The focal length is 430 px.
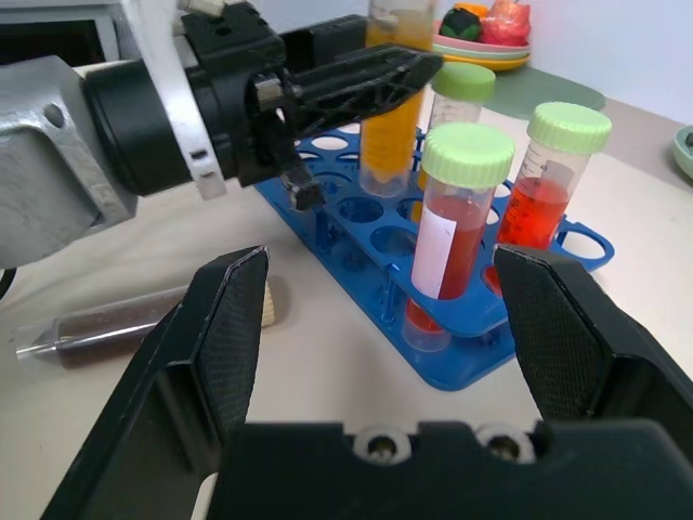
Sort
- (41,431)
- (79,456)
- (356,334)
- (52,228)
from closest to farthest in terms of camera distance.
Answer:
(79,456) → (52,228) → (41,431) → (356,334)

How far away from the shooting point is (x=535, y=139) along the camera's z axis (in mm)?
193

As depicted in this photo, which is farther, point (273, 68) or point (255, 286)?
point (273, 68)

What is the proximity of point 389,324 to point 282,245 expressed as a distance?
0.10 metres

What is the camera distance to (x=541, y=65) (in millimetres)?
643

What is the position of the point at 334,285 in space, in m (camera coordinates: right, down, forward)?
(-0.004, 0.016, 0.259)

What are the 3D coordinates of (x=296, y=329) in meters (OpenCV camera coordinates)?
(-0.024, 0.038, 0.232)

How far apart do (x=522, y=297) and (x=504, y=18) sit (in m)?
0.66

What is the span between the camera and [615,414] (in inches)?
2.57

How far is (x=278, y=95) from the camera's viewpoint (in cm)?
15.3

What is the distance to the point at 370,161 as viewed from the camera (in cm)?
24.6

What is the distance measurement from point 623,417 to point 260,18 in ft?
0.54

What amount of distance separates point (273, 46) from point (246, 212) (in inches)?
6.88

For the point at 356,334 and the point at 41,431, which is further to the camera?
the point at 356,334

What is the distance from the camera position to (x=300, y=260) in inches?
10.88

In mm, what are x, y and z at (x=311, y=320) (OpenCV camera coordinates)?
(-16, 33, 237)

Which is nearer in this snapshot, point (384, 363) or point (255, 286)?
point (255, 286)

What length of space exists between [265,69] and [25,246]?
0.10 m

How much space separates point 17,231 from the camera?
0.14 m

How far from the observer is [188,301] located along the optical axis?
72 mm

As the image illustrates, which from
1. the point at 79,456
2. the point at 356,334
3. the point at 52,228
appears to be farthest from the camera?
the point at 356,334

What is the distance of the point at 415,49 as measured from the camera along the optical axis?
177mm
